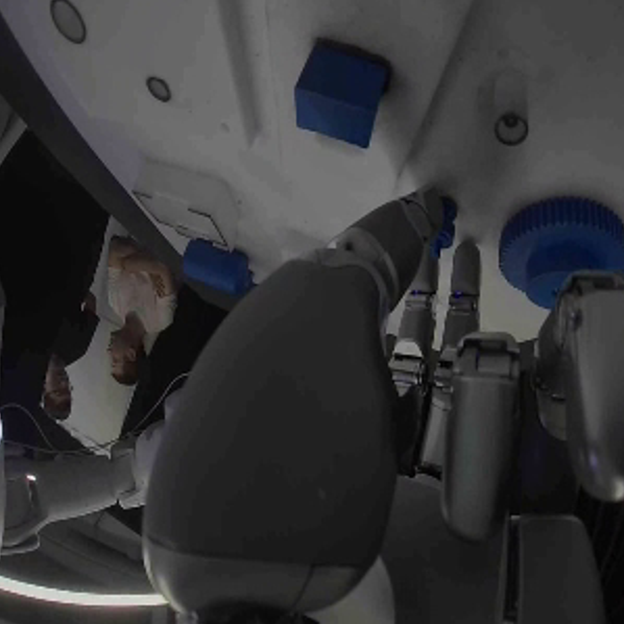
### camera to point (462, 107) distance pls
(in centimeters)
7 cm

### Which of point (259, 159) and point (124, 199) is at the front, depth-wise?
Point (259, 159)

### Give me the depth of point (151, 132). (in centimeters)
14 cm

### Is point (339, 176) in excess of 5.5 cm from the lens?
Yes

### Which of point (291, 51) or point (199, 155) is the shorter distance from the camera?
Point (291, 51)

